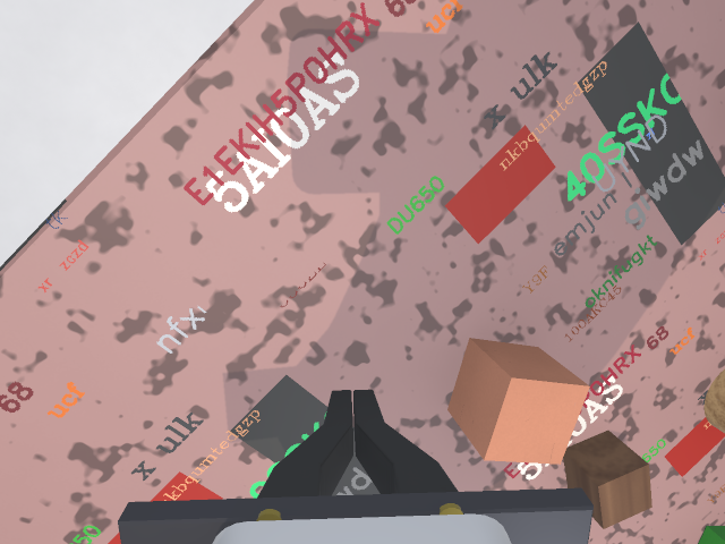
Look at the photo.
1. Depth of the cube at [515, 402] from the viewer?
15.3 centimeters
2. Give me the difference in range between the point at [570, 137] and the point at [169, 160], the first being farther.
2.7 centimeters
3. Compute the depth of the point at [338, 260] in camera coordinates.
15.6 centimeters
4. Work out how far the point at [540, 314] is from the camera's viewpoint.
18.1 centimeters
5. Depth reading at the block at [608, 477]?
18.5 centimeters
